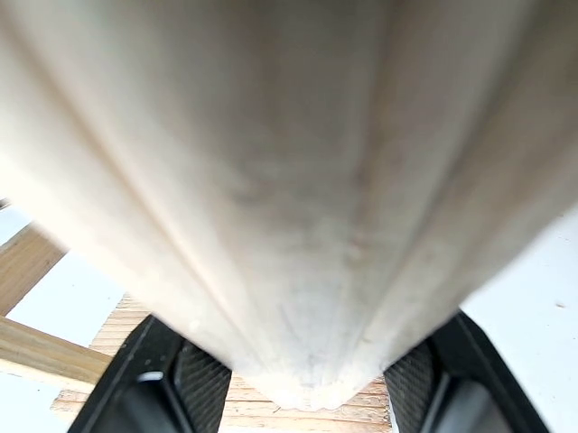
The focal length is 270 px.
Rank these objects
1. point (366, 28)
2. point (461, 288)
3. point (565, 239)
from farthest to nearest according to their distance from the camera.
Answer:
point (565, 239) → point (461, 288) → point (366, 28)

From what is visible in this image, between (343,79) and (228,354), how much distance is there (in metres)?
0.061

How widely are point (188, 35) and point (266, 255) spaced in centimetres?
2.9

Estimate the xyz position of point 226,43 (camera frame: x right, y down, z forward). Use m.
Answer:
(-0.008, -0.021, 0.030)

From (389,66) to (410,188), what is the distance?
15mm

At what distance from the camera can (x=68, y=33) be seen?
0.030 m

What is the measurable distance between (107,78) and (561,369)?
0.884 ft

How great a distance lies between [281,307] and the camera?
0.051 metres

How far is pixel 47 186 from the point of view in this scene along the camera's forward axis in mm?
39

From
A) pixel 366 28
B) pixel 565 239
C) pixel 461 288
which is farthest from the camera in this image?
pixel 565 239

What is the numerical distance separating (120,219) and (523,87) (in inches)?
2.28

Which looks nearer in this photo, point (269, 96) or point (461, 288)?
point (269, 96)

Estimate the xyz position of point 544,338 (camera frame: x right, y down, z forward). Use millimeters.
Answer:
(176, 75, 196)

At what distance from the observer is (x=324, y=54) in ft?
0.098

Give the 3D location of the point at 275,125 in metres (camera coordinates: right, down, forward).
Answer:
(-0.003, -0.013, 0.033)

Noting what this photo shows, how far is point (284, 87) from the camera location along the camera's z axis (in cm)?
3.1

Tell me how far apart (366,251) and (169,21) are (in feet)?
0.123

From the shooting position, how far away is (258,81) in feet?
0.102

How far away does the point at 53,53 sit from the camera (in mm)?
32

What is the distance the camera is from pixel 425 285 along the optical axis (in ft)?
0.162

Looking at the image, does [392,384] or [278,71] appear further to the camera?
[392,384]

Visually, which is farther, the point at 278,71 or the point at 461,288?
the point at 461,288

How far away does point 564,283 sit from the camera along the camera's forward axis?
22.5 cm
